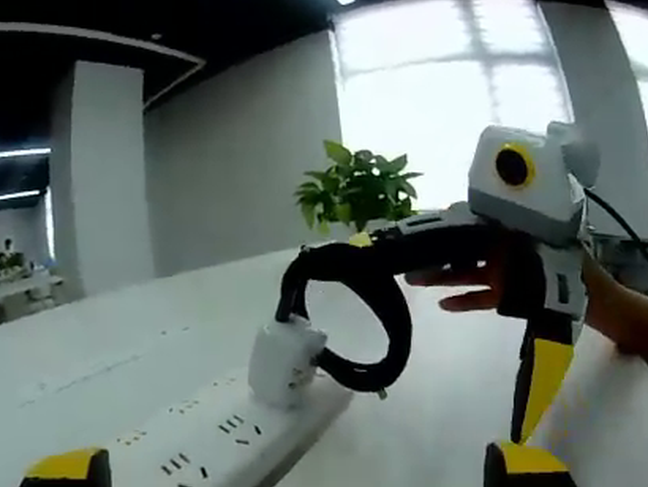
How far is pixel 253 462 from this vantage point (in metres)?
0.146

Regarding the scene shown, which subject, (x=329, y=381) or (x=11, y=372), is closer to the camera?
(x=329, y=381)

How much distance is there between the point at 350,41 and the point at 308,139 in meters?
0.925

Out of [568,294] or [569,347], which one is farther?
[568,294]

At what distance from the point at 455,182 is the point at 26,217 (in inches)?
227.83

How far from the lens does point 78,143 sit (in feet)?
6.553

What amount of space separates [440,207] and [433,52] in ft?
3.863

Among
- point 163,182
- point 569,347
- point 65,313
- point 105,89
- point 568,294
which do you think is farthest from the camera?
point 163,182

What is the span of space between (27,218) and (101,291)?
3456 mm

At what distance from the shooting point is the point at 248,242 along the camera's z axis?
2.880 meters

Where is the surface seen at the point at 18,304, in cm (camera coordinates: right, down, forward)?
(-360.8, 54.7, 268.8)

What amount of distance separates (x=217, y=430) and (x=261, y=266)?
3.000 ft

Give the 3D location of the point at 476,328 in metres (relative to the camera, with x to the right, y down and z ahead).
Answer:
(0.193, 0.098, 0.379)

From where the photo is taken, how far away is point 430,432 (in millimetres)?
189

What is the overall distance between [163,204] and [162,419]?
3.613m

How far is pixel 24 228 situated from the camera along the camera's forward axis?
3718mm

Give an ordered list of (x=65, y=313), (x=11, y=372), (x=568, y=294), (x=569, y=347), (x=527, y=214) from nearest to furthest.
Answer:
1. (x=569, y=347)
2. (x=568, y=294)
3. (x=527, y=214)
4. (x=11, y=372)
5. (x=65, y=313)

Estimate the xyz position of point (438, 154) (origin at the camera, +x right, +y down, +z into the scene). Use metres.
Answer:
(0.805, -0.643, 2.208)

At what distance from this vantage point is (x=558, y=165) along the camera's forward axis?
6.22 inches

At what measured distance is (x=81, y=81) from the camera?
195.5 cm

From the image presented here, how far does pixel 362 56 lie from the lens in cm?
235.2

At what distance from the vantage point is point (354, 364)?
0.662 ft

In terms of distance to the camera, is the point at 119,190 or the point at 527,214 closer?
the point at 527,214
